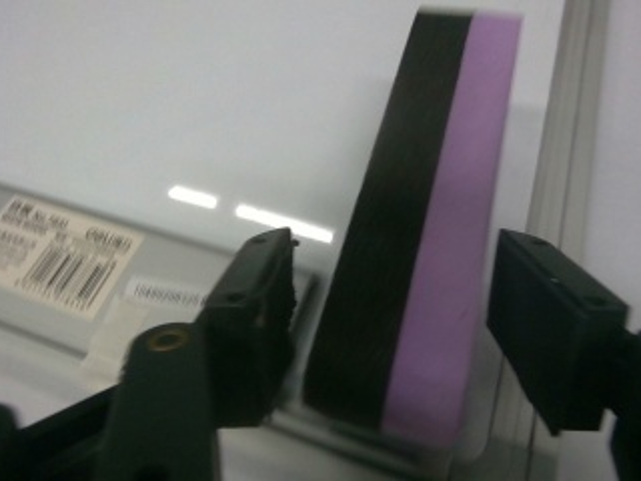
Find the distance between the eraser at 427,223 and point 379,313. I need it in centimetres. Answer in JSON.
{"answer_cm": 2.5}
Find the distance between point 7,73 and point 147,267. I need it in centimetres. Answer in JSON.
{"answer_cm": 13.8}
Find the distance between point 373,349 and point 201,149. I need it in centimetres. Answer in JSON.
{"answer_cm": 11.6}
Find the distance between point 509,385 and point 195,367. I need it in centimetres. Answer in JSON.
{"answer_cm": 9.6}
Tell me the distance from the viewpoint to point 7,73. I need it in centimetres. Answer in JSON.
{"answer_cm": 20.7}
Report the depth value at point 201,149. I need it in centimetres. Answer in JSON.
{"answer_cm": 17.5}
How far is the eraser at 427,223 from where the picture was taken? I need it in centimetres. Answer in JSON.
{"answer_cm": 10.3}
